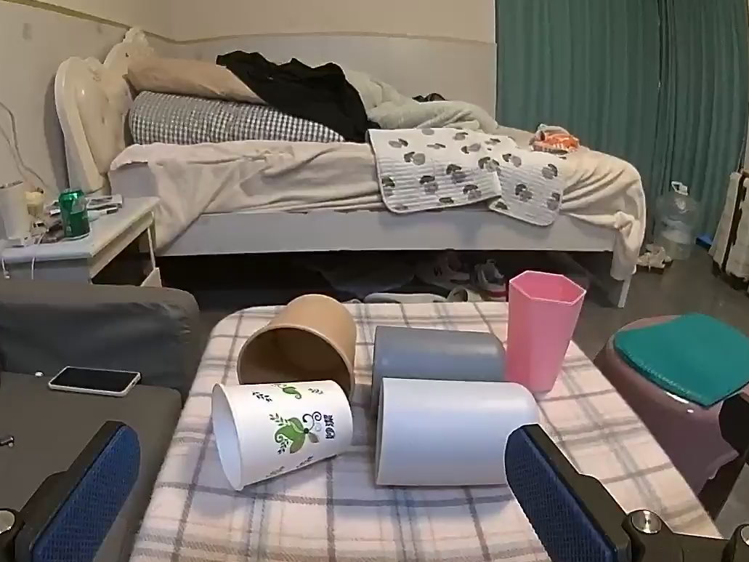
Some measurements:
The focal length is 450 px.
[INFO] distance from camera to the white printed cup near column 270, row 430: 259 millimetres
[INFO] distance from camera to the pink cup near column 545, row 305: 324 millimetres
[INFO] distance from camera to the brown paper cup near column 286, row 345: 345 millimetres
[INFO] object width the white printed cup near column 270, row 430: 57 millimetres
